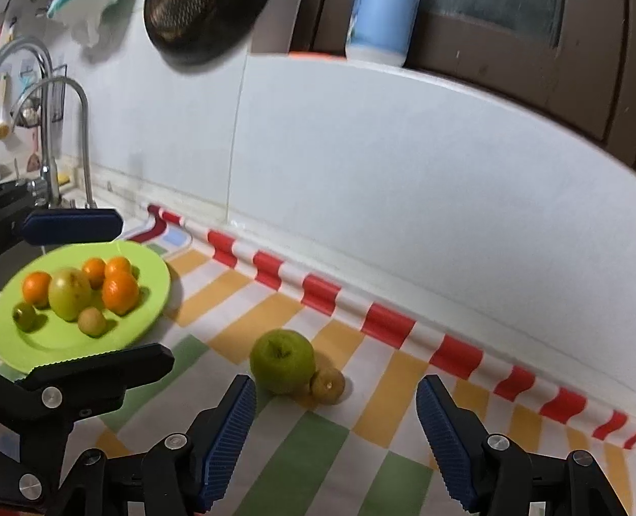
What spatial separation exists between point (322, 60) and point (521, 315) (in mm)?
298

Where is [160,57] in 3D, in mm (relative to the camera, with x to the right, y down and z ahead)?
(-224, -292, 337)

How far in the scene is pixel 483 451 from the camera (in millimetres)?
63

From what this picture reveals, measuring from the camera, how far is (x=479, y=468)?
58 mm

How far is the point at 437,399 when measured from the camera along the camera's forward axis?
0.296 ft

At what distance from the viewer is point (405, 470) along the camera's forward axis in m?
0.178

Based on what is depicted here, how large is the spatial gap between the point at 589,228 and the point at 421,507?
0.831 ft

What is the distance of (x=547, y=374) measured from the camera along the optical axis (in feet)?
0.742

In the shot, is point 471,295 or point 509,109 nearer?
point 509,109

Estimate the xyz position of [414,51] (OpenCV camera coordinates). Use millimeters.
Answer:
(95, -220, 265)

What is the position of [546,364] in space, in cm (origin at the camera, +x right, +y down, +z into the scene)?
(22.4, 9.8, 23.3)

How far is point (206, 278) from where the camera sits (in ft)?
1.123

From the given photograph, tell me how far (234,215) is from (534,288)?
33.2 centimetres

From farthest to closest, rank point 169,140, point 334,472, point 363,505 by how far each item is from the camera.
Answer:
point 169,140, point 334,472, point 363,505

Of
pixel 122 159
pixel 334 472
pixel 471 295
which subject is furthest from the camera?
pixel 122 159

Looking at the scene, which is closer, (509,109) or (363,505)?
(363,505)

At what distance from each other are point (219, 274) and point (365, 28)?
30.2 centimetres

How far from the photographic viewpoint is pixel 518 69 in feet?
0.726

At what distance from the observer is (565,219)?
0.197 meters

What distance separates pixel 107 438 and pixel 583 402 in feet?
1.367

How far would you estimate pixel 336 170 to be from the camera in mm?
287

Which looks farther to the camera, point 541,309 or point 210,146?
point 210,146

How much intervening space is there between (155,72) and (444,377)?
53.1 centimetres
